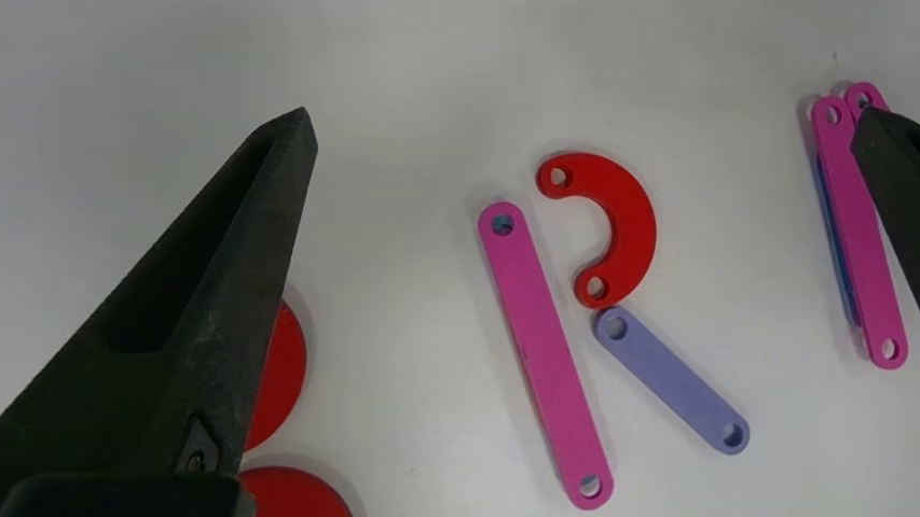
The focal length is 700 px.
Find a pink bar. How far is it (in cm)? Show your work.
Position in the image: (506, 240)
Opposite edges: (494, 203), (595, 508)
Span in the image = √((595 − 494)² + (508 − 203)²) = 321 px
True span ≈ 13.2 cm
Distance = focal length × true span / span in the image = 700 × 13.2 / 321 = 28.8 cm
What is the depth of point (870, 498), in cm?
31.9
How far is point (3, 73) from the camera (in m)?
0.269
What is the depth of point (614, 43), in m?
0.325
